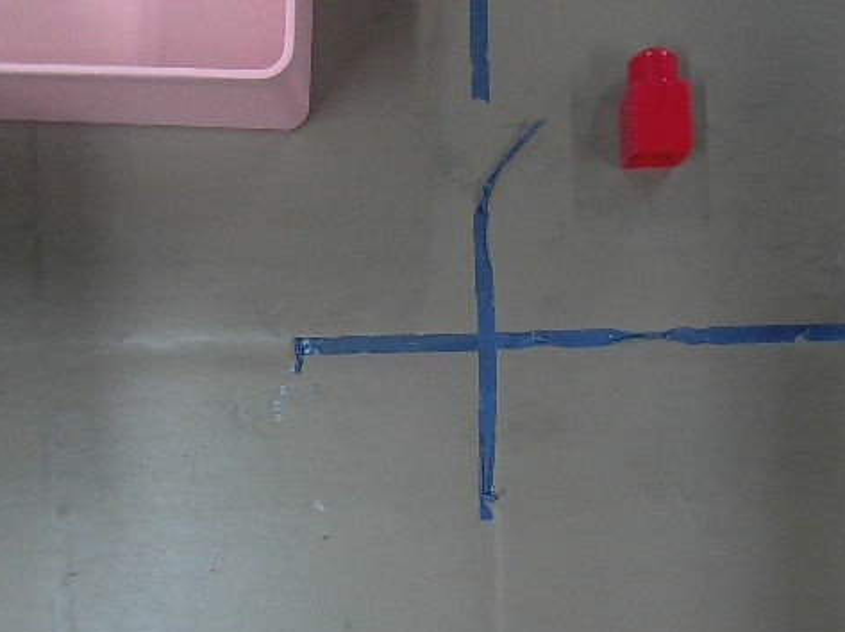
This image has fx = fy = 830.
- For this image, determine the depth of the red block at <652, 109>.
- The red block at <652, 109> sits about 434 mm away.
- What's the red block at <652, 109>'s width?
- Close to 37 mm.
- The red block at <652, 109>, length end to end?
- Probably 63 mm.
